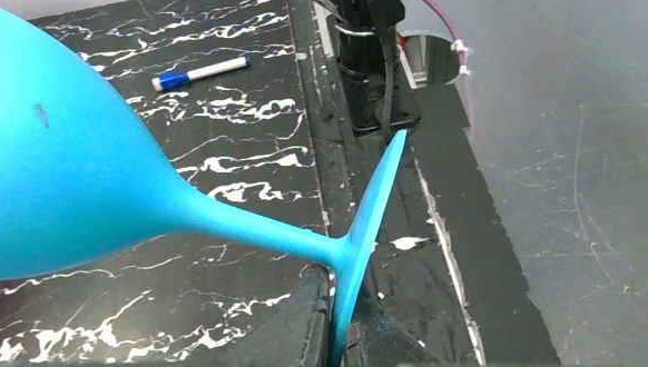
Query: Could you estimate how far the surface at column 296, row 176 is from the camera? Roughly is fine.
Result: It's about 46 centimeters away.
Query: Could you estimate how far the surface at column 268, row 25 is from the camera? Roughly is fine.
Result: It's about 62 centimeters away.
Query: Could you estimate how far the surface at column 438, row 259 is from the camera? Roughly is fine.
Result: It's about 39 centimeters away.
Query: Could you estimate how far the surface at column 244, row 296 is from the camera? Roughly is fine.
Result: It's about 39 centimeters away.
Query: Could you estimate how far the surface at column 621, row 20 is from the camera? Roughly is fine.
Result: It's about 55 centimeters away.
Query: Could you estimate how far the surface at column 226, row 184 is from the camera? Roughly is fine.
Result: It's about 47 centimeters away.
